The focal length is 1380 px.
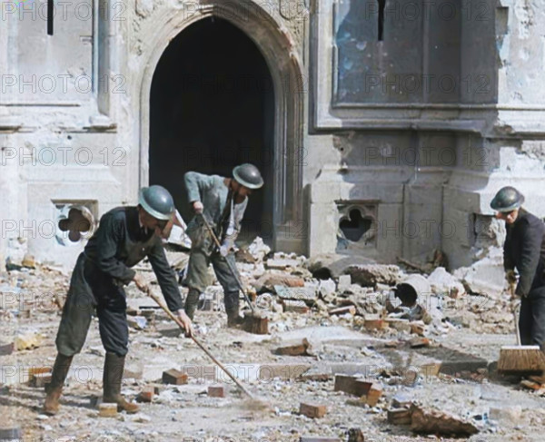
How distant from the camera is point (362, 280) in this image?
14242 millimetres

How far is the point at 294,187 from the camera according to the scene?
52.5 ft

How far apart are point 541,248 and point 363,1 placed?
5.89 meters

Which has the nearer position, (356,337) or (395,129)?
(356,337)

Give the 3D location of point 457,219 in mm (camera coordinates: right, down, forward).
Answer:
(2038, -20, 15227)

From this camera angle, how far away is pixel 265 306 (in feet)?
43.4

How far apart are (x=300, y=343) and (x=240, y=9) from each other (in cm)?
563

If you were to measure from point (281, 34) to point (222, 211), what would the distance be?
4277 millimetres

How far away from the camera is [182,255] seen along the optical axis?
15.3 meters

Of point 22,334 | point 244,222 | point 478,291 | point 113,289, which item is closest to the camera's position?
point 113,289

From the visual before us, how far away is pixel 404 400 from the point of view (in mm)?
9594

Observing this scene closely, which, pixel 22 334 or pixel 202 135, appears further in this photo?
pixel 202 135

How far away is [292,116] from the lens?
16000 mm

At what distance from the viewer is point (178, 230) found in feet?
51.6

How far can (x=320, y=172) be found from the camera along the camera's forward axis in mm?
15930

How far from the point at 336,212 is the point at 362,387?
20.0ft

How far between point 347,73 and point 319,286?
311cm

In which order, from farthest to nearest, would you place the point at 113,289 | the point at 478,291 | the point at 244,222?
the point at 244,222 > the point at 478,291 > the point at 113,289

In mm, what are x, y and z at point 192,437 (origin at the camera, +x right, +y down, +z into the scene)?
(-514, 1383, 8836)

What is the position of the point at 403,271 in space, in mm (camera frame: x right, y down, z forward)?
(1457, 565, 15328)

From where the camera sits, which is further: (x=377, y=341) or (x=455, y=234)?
(x=455, y=234)

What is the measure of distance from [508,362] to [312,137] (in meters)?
6.07

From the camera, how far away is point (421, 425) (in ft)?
29.3
